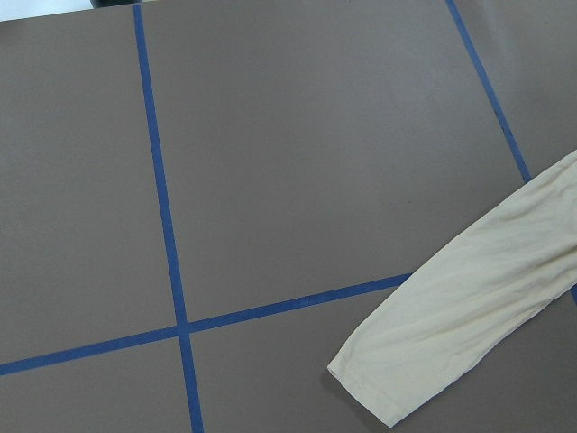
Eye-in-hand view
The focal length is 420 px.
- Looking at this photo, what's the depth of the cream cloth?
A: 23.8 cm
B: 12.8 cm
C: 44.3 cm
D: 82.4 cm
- C
